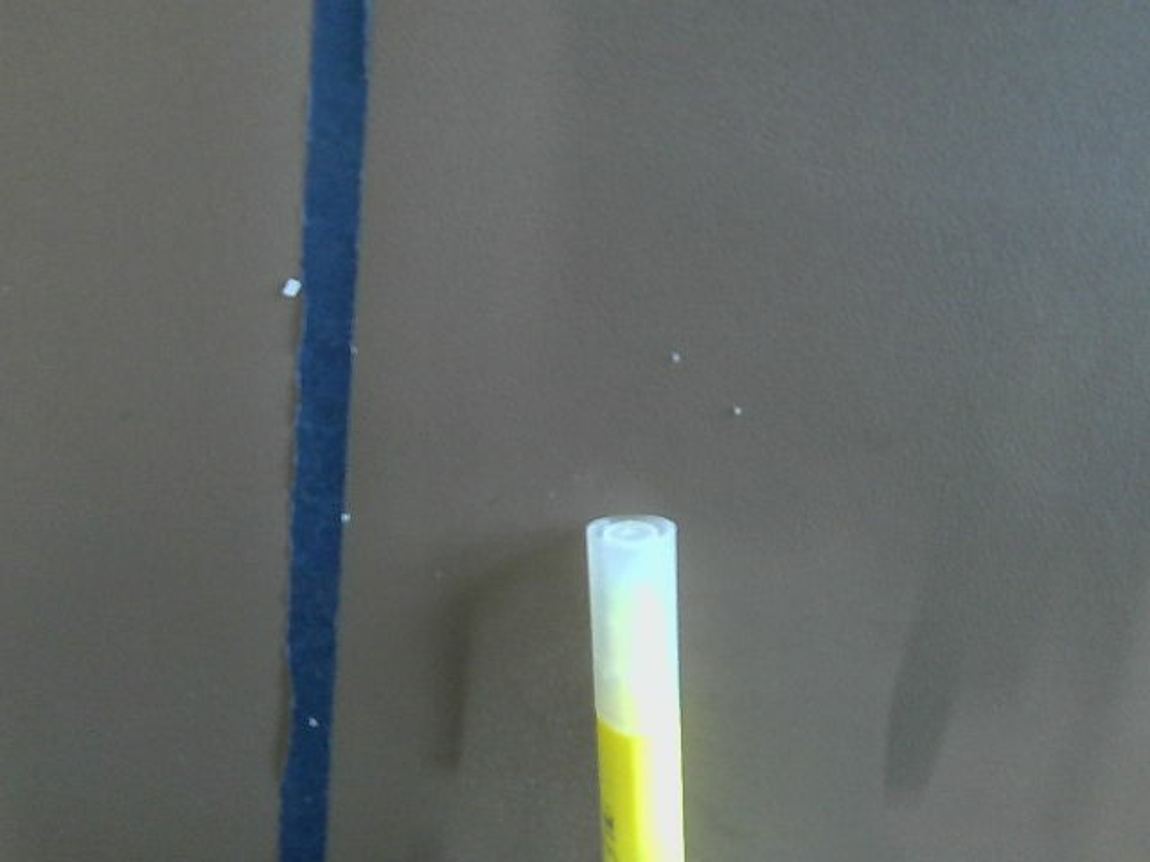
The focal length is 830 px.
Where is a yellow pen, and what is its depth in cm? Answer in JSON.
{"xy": [633, 546], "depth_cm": 14.7}
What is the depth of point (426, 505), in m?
0.156
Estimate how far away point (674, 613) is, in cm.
15.3
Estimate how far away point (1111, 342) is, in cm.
14.3
